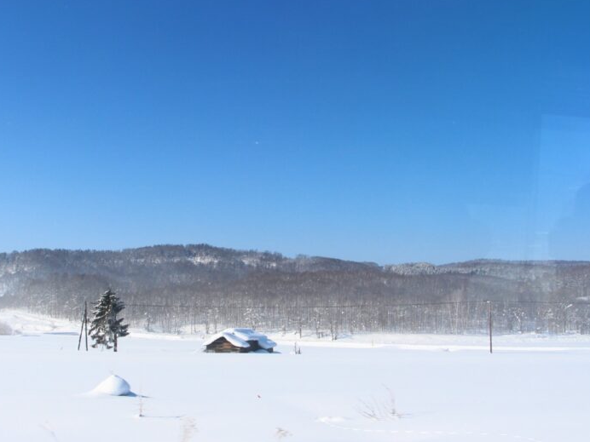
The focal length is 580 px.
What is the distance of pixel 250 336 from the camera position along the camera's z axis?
151ft

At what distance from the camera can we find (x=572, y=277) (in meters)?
72.2

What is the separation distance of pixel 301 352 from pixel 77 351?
16558 millimetres

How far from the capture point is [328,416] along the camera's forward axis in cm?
894

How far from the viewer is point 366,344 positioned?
60249mm

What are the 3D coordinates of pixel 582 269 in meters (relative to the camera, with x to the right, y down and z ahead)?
(35.47, 6.10, 74.28)

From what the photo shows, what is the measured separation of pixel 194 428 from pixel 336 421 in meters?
2.62

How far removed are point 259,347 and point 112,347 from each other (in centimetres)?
1160

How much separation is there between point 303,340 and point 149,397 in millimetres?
64558

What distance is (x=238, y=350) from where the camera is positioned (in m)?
43.6

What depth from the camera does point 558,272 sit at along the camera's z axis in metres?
62.2

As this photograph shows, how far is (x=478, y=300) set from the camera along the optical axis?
79.5 meters

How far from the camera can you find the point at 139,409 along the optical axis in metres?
8.31

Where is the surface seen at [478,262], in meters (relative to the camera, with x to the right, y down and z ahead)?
(20.61, 4.77, 66.71)

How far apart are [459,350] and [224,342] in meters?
18.9

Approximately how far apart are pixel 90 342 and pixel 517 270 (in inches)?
1637

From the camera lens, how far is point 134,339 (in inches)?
2658

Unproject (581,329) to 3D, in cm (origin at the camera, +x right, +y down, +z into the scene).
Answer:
(3891, 1483, 8137)
